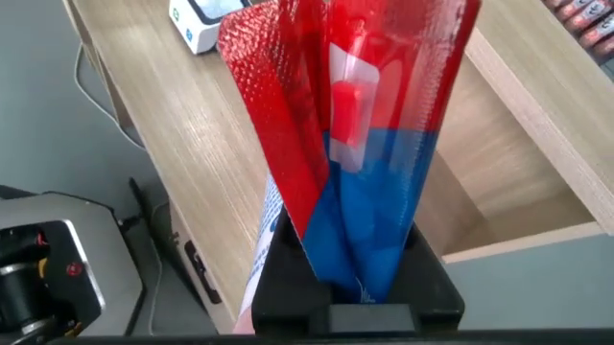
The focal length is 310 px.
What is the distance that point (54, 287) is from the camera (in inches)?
31.27

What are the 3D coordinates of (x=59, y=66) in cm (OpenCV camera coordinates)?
(-89.3, -38.5, 112.3)

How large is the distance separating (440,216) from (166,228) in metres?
0.84

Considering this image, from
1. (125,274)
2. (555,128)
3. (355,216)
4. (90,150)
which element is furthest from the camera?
(90,150)

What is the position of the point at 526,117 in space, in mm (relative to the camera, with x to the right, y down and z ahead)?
(212, -53, 299)

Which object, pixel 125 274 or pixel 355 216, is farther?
pixel 125 274

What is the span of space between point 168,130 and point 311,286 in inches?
16.94

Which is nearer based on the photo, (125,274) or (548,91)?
(548,91)

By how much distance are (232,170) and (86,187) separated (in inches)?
30.94

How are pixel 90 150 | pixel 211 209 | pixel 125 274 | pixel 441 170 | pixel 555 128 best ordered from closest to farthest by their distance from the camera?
pixel 555 128
pixel 211 209
pixel 441 170
pixel 125 274
pixel 90 150

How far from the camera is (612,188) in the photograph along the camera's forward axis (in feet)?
0.87

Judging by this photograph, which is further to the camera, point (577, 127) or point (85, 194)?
point (85, 194)

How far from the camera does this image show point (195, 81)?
0.49 metres

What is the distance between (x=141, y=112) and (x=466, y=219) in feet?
1.84

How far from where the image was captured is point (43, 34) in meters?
1.16

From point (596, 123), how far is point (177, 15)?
0.55 m

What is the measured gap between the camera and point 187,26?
47.8 cm

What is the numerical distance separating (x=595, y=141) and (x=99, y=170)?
1190mm

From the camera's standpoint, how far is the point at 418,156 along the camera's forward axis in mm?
56

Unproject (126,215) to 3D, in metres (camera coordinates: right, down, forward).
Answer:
(-0.568, 0.135, 0.988)

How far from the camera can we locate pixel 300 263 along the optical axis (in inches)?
3.10

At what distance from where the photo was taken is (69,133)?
1.03 m

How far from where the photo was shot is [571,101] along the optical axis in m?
0.30
